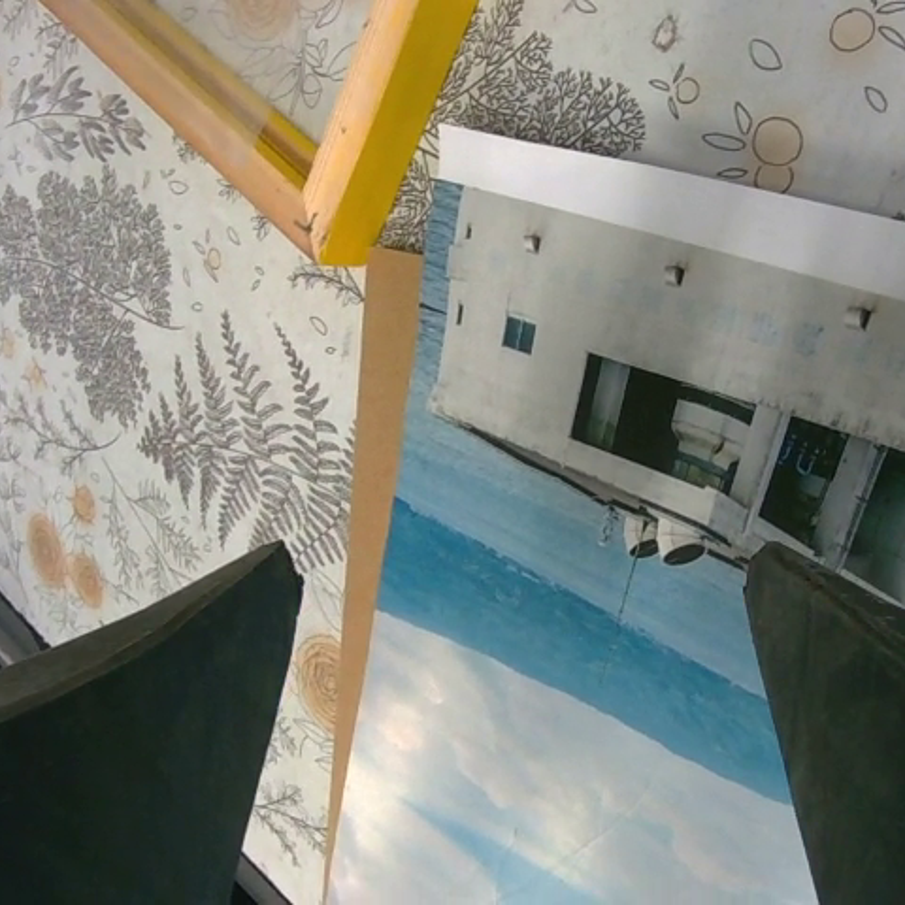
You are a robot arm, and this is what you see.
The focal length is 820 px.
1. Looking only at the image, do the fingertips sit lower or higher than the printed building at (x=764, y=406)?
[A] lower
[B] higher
[A] lower
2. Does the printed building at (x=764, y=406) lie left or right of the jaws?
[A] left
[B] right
[B] right
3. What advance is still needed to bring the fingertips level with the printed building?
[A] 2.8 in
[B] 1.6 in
[B] 1.6 in
